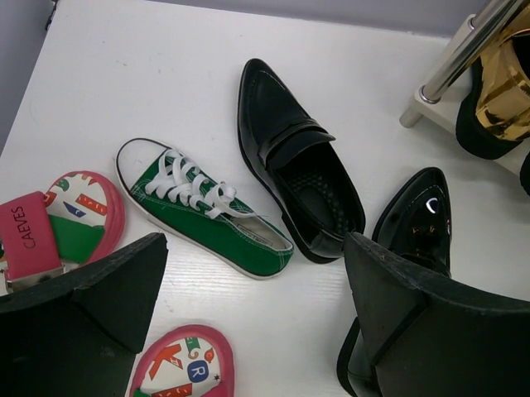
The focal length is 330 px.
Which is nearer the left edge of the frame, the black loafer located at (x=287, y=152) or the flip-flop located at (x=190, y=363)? The flip-flop.
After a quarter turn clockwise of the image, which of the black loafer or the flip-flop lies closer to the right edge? The black loafer.
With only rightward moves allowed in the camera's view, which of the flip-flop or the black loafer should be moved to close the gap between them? The flip-flop.
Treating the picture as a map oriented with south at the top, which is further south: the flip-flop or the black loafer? The black loafer.
